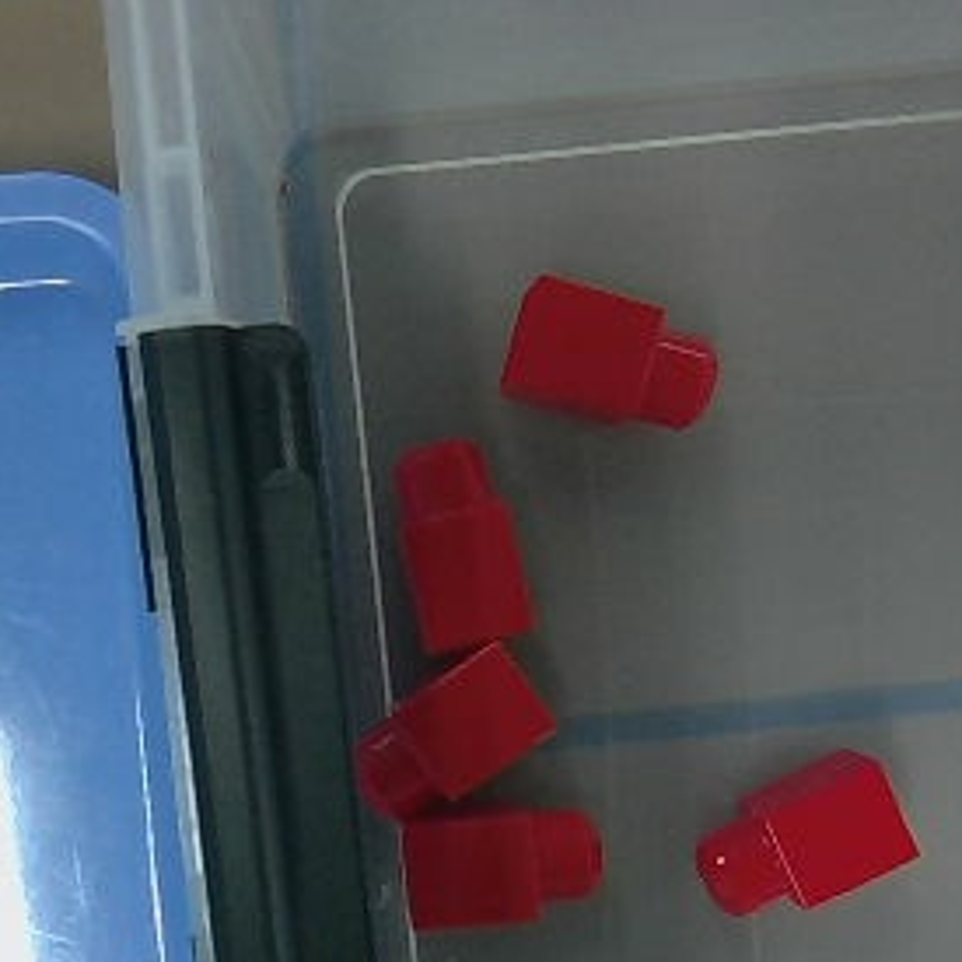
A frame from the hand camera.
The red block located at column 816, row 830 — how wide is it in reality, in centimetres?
3.6 centimetres
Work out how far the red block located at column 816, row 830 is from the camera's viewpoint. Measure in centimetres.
46.5 centimetres
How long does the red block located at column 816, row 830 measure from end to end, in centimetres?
5.9 centimetres
